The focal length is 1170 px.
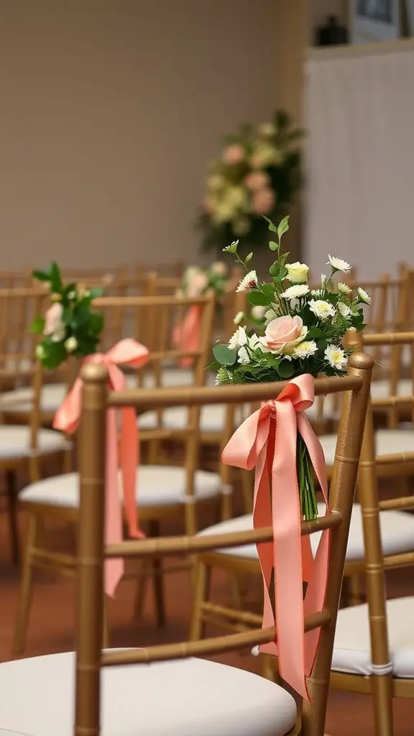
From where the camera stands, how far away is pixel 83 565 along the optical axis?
1.16m

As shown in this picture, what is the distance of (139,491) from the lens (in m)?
2.98

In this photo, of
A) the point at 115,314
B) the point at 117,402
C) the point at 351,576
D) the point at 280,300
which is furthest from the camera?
the point at 115,314

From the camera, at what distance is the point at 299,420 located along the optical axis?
1362mm

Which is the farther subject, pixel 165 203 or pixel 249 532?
pixel 165 203

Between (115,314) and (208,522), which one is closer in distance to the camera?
(208,522)

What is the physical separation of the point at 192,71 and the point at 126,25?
1.89 feet

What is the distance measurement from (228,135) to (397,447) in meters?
5.00

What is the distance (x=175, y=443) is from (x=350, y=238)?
5.79 ft

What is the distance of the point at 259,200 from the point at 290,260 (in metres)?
1.06

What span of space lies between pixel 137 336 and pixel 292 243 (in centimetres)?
443

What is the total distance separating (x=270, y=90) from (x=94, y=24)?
1462mm

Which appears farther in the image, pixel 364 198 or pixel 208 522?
pixel 364 198

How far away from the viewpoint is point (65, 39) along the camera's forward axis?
732 centimetres

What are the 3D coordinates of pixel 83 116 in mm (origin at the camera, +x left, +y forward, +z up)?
(785, 7441, 1600)

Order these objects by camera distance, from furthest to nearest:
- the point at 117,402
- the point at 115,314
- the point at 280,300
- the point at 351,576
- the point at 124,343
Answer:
1. the point at 115,314
2. the point at 351,576
3. the point at 124,343
4. the point at 280,300
5. the point at 117,402

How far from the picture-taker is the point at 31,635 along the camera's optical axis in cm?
335

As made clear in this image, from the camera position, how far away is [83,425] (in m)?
1.14

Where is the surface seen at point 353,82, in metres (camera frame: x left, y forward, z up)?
(-0.89, 7.07, 1.73)

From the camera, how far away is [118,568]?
2.63 m

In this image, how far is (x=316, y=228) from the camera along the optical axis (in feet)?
24.1

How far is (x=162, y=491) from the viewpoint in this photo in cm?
301

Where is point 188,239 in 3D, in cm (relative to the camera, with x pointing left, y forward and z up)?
(13, 802, 88)
